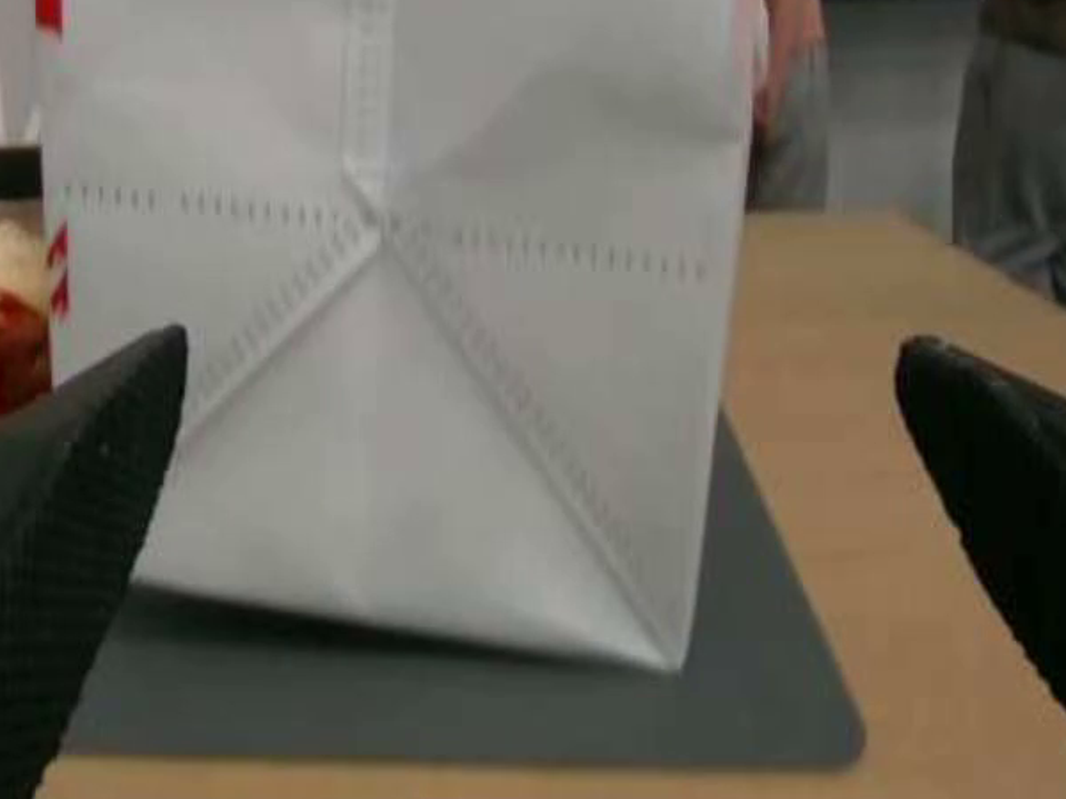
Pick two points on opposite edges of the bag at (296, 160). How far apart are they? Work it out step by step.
Real size ≈ 18.6 cm
Endpoints: (42, 152), (741, 174)
Size in pixels = √((741 - 42)² + (174 - 152)²) = 699 px
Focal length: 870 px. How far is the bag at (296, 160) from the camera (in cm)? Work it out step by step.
Distance = focal length · real size / size in pixels = 870 · 18.6 / 699 = 23.2 cm
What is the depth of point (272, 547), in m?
0.246
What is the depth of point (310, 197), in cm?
23.0
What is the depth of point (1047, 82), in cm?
158.8
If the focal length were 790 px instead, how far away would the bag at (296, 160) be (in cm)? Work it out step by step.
Distance = focal length · real size / size in pixels = 790 · 18.6 / 699 = 21.0 cm
